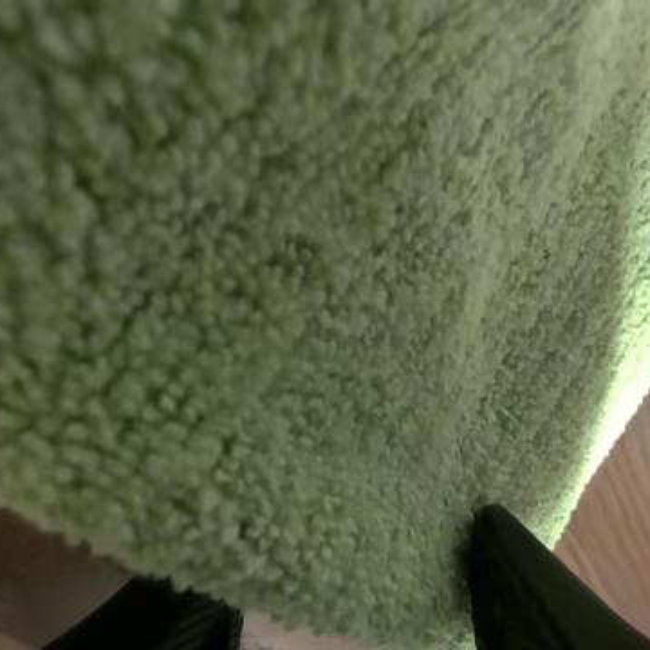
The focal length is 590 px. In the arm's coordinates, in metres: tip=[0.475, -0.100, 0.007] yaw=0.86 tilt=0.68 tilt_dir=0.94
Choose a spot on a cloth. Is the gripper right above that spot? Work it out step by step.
Cloth: pixel (246, 269)
Going straight down, the gripper lands at: (348, 532)
Error right in the picture ~ -0.014 m
Error up in the picture ~ 0.046 m
Picture right, in the arm's axes = (cos(yaw), sin(yaw)) = (cos(0.86), sin(0.86)) = (0.652, 0.758)
Picture up, in the arm's axes = (-sin(yaw), cos(yaw)) = (-0.758, 0.652)
Move = error right * picture right + error up * picture up = -0.014 * (0.652, 0.758) + 0.046 * (-0.758, 0.652) = (-0.044, 0.019) m
New position = tip + move = (0.475, -0.100) + (-0.044, 0.019) = (0.431, -0.081) m
Distance to move = sqrt((-0.044)**2 + 0.019**2) = 0.048 m
Lined up (within 0.02 m)? 0.048 >= 0.02, so no
